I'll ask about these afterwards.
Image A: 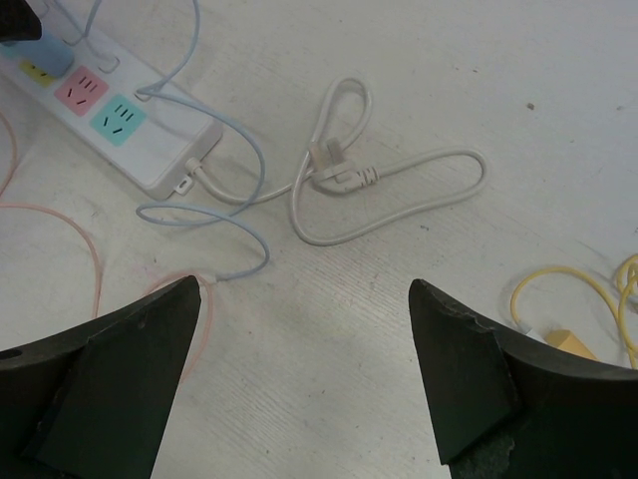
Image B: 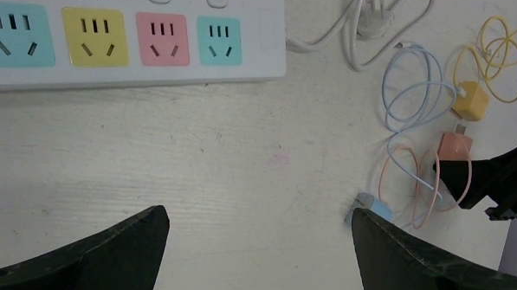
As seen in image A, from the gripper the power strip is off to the left.
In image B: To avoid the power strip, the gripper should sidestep right.
